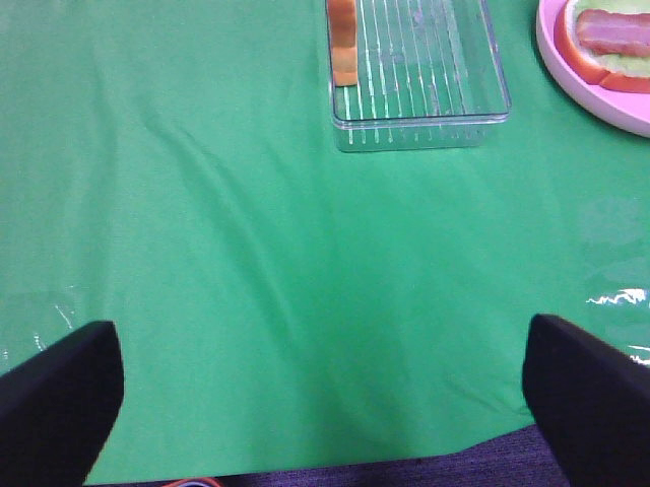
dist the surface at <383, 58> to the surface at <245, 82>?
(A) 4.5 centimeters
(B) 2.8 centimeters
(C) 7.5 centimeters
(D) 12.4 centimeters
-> (D) 12.4 centimeters
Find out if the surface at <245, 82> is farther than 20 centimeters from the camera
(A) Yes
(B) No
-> (A) Yes
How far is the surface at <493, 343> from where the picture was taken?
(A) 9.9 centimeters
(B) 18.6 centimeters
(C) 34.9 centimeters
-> (C) 34.9 centimeters
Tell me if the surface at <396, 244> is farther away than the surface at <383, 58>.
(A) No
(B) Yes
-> (A) No
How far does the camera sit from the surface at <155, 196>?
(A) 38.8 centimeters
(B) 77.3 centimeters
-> (A) 38.8 centimeters
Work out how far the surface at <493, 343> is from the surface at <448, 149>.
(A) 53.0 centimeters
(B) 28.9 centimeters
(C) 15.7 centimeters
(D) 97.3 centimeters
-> (C) 15.7 centimeters
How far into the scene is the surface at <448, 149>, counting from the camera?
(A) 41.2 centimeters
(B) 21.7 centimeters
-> (A) 41.2 centimeters
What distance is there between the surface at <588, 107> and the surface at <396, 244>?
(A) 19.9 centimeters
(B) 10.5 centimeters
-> (A) 19.9 centimeters
